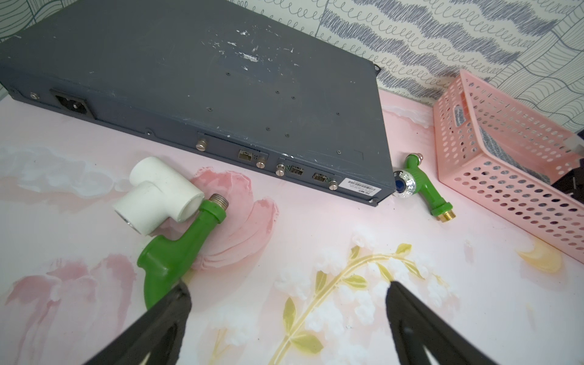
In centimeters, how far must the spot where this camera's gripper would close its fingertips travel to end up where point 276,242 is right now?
13.4

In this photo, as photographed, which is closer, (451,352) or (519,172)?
(451,352)

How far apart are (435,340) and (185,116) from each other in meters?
0.249

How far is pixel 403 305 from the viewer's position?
0.082 metres

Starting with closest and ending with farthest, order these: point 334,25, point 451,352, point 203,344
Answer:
point 451,352 < point 203,344 < point 334,25

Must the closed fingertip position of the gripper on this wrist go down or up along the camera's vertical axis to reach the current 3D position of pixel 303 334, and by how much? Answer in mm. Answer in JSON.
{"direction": "down", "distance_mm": 87}

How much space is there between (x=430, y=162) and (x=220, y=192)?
0.373 m

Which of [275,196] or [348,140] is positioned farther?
[348,140]

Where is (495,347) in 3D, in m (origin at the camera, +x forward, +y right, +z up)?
(0.238, 0.241, -0.185)

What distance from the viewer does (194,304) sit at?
0.180 metres

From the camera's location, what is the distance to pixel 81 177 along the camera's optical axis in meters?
0.206

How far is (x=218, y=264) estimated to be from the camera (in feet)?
0.658

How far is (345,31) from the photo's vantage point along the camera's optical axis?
0.409 meters

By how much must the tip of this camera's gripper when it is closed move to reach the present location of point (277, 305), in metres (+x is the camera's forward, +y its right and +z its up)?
(0.102, -0.011, -0.065)

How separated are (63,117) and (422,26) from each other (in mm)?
575

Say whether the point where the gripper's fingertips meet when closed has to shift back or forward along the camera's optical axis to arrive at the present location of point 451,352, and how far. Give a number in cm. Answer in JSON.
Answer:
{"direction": "back", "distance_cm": 3.6}

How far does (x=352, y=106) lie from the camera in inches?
12.58

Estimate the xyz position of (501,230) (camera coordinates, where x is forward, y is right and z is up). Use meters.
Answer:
(0.342, 0.355, -0.082)

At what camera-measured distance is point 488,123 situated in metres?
0.471

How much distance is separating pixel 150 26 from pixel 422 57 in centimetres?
50.2

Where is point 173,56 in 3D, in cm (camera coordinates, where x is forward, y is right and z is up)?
(26.2, -14.8, 14.6)

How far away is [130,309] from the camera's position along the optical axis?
0.550 ft

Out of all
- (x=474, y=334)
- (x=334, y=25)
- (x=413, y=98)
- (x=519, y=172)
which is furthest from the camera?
(x=413, y=98)

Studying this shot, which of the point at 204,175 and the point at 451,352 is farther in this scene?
the point at 204,175

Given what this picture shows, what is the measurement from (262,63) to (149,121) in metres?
0.175

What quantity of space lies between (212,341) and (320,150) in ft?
0.681

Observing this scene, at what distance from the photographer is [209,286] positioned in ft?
0.622
